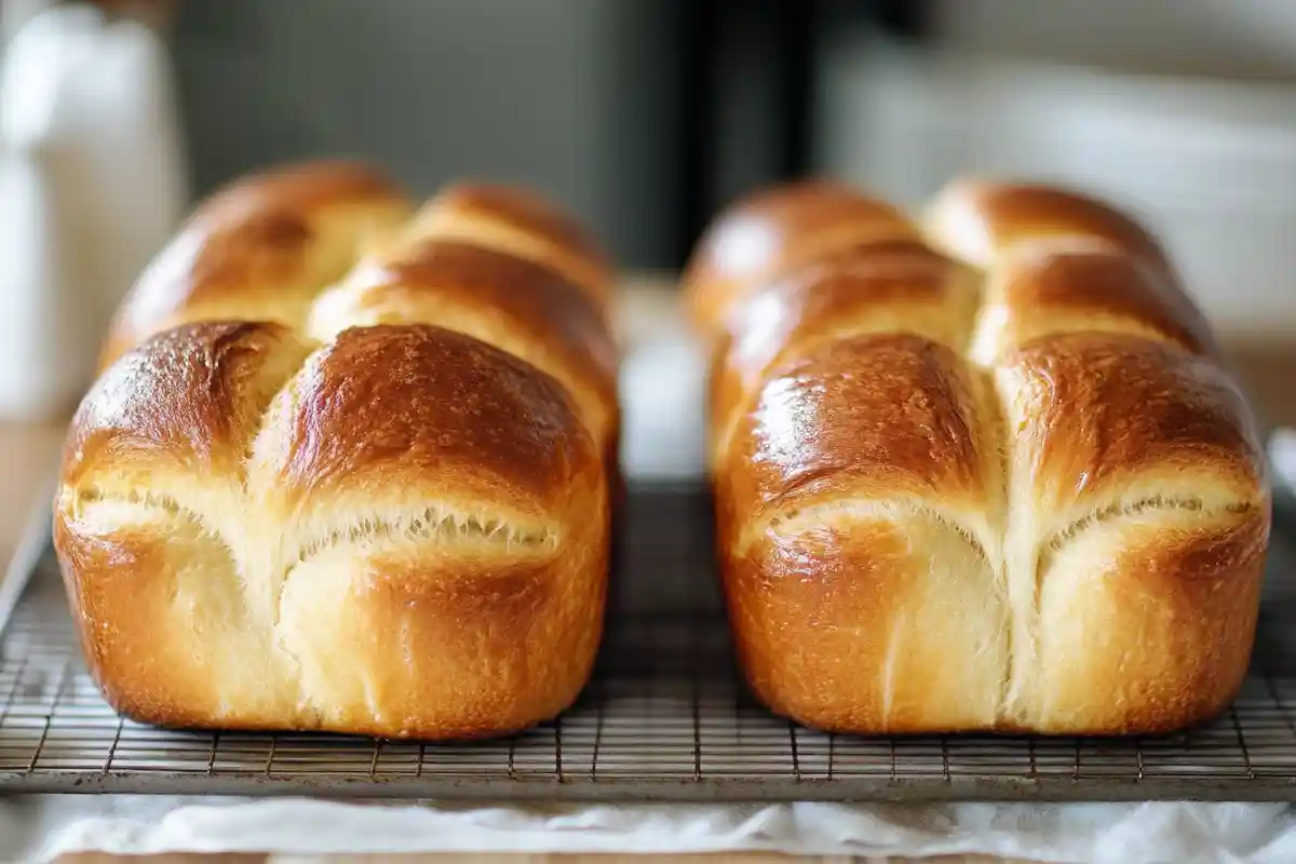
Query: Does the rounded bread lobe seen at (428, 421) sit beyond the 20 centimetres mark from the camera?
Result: Yes.
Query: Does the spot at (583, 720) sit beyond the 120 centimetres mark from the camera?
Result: No.
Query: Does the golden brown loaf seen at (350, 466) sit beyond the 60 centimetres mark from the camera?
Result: No.
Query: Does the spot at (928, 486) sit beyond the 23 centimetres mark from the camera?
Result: Yes.
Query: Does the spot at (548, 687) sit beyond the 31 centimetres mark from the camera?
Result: Yes.
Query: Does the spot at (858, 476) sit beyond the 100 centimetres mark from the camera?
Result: No.
